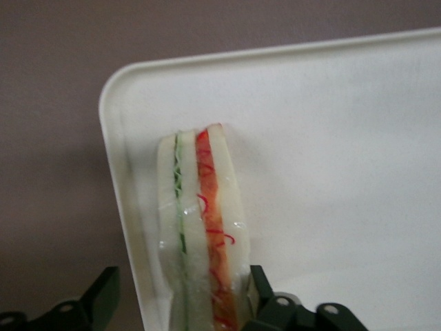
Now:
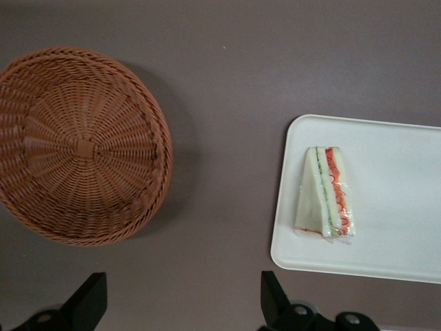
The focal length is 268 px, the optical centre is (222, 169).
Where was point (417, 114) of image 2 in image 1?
[381, 12]
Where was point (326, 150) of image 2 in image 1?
[198, 136]
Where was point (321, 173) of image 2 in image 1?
[178, 196]
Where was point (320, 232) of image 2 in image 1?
out of view
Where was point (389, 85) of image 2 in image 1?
out of view
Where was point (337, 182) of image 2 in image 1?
[213, 212]
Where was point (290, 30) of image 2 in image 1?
out of view
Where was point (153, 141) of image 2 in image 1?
out of view
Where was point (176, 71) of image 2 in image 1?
out of view
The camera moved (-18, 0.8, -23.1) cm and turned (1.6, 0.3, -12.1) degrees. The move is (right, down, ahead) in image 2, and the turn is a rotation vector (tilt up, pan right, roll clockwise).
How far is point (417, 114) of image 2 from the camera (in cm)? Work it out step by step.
In image 1: (381, 12)
Lens distortion: small
Corrected for the turn = (381, 12) rotated by (-1.6, -0.3, 12.1) degrees = (405, 58)
Shift in y = 58 − 114 = -56 px
Pixels from centre = 58 − 169 = -111 px
Depth = (focal length × move down − pixels from centre × move ahead) ÷ shift = (268 × 0.8 − (-111) × (-23.1)) ÷ (-56) = (214.4 − 2564.1) ÷ (-56) = -2349.7 ÷ (-56) = 42.0 cm
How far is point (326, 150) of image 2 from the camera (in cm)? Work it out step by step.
In image 1: (198, 136)
Lens distortion: small
Corrected for the turn = (198, 136) rotated by (-1.6, -0.3, 12.1) degrees = (203, 139)
Shift in x = 203 − 326 = -123 px
Pixels from centre = 203 − 222 = -19 px
Depth = (focal length × move right − pixels from centre × move ahead) ÷ shift = (268 × (-18) − (-19) × (-23.1)) ÷ (-123) = (-4824 − 438.9) ÷ (-123) = -5262.9 ÷ (-123) = 42.8 cm
